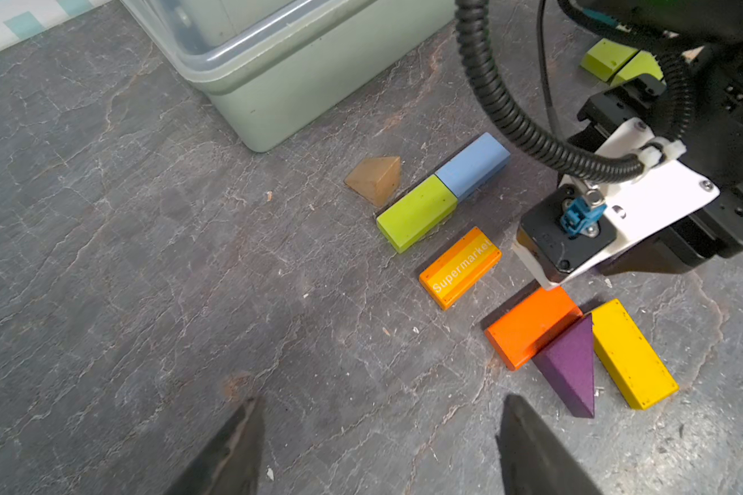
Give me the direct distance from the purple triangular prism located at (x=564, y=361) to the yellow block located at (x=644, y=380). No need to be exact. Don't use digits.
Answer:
Five centimetres
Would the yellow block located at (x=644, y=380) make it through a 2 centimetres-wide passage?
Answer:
No
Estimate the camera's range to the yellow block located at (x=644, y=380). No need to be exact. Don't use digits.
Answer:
Twenty-four centimetres
